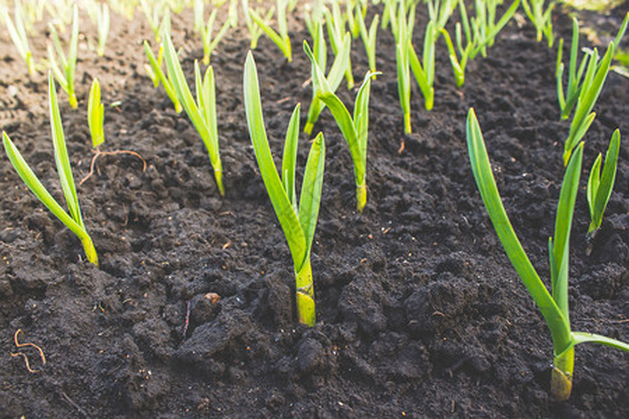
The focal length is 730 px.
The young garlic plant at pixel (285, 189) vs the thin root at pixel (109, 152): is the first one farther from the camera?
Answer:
no
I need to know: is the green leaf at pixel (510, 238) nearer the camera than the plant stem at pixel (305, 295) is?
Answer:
yes
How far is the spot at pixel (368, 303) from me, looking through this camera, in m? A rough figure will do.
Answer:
0.39 m
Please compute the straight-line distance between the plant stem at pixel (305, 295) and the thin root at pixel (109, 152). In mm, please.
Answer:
216 mm
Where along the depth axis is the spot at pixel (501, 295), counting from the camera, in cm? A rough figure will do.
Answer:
39 cm
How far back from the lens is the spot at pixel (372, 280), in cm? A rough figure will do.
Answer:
40 cm
